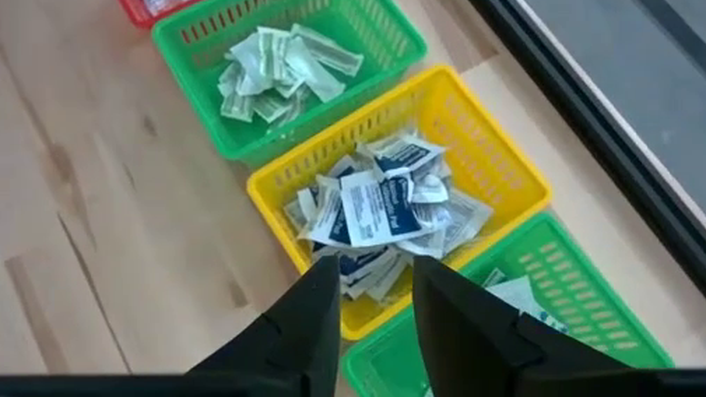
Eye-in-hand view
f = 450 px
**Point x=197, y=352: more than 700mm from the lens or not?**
no

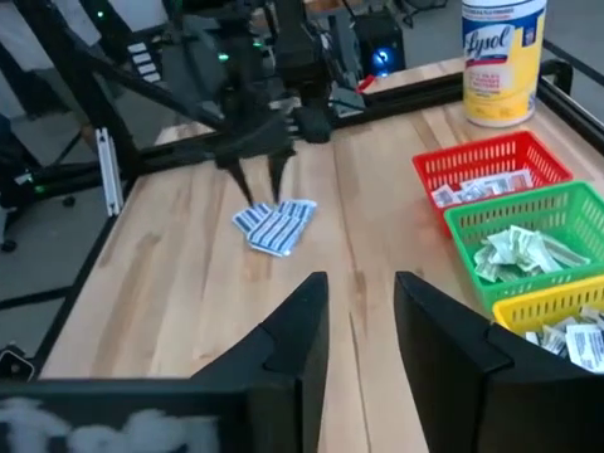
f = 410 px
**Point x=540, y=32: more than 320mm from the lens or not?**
yes

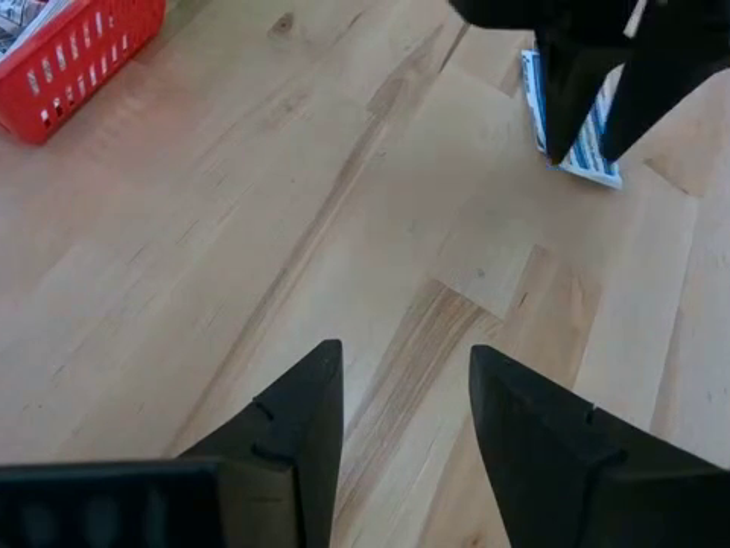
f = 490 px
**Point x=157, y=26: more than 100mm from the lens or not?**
yes

